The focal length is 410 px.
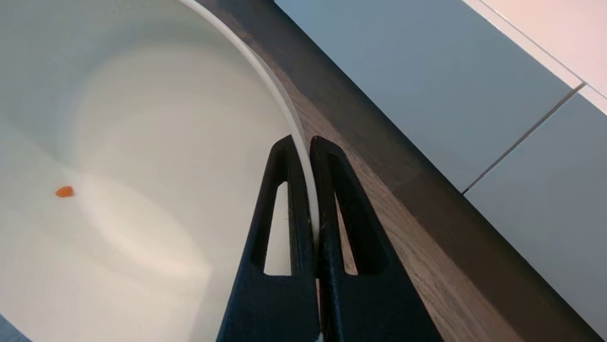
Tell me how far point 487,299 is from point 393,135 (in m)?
0.367

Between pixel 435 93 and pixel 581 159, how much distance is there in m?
0.217

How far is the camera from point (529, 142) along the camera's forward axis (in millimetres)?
569

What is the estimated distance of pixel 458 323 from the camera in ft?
2.476

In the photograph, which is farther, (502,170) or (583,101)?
(502,170)

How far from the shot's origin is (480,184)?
69.3 centimetres

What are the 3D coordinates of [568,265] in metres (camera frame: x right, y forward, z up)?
(0.392, 0.638, -0.140)

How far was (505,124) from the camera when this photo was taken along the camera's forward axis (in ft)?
1.914

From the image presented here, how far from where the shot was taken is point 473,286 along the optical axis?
2.579 feet

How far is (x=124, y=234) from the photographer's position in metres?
0.168

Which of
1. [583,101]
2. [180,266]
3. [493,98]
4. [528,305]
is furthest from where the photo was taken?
[528,305]

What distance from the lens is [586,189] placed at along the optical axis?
0.540 meters

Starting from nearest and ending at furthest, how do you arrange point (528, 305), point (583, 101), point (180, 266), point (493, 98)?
1. point (180, 266)
2. point (583, 101)
3. point (493, 98)
4. point (528, 305)

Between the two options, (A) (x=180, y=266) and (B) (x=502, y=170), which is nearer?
(A) (x=180, y=266)

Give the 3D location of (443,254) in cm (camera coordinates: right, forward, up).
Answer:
(26.5, 80.5, -15.8)

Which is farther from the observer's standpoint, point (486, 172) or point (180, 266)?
point (486, 172)

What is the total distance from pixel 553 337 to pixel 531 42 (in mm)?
552

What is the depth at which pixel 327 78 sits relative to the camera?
968mm

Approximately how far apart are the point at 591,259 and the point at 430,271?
25.9 cm

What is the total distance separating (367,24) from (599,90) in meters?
0.351

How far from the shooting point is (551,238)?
2.080ft

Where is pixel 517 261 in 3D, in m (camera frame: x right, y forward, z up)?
(0.408, 0.818, -0.173)

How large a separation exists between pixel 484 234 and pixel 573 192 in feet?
0.954
